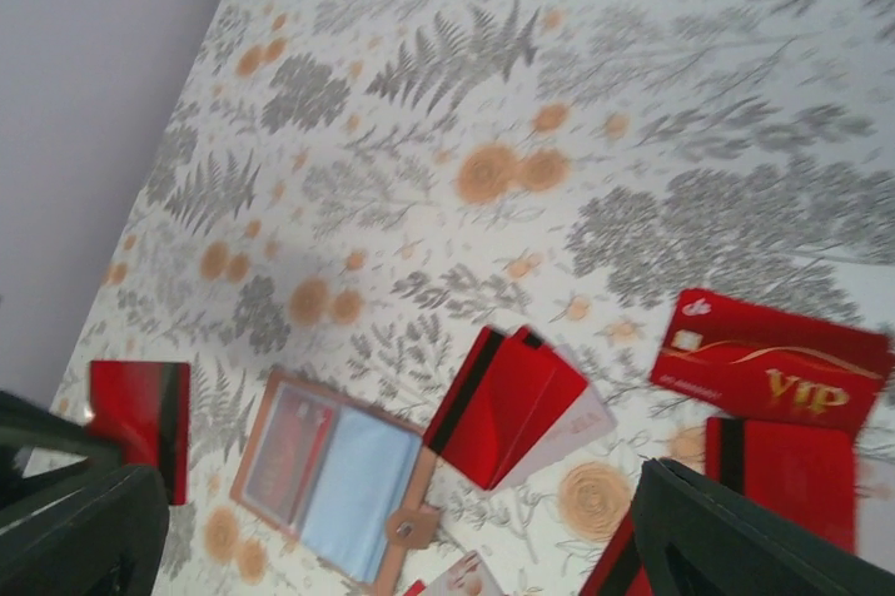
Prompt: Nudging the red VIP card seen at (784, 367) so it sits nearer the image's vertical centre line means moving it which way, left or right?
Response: left

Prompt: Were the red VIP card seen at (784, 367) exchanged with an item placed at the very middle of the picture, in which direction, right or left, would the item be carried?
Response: right

